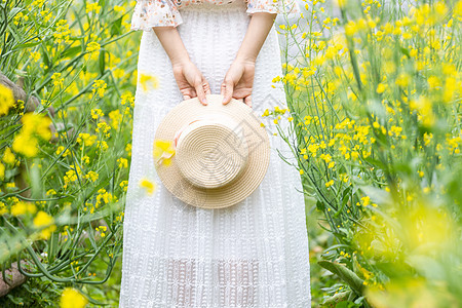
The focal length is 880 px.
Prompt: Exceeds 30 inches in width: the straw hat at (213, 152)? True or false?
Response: false

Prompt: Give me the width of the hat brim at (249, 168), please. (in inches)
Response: About 13.4 inches, judging by the image.

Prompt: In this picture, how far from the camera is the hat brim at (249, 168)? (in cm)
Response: Approximately 264.6 centimetres.

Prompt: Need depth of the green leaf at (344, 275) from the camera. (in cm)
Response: About 251.1 centimetres from the camera.

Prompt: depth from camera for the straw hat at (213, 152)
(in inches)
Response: It's roughly 102.4 inches from the lens.

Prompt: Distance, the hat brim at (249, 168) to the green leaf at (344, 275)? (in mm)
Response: Looks like 423 millimetres.

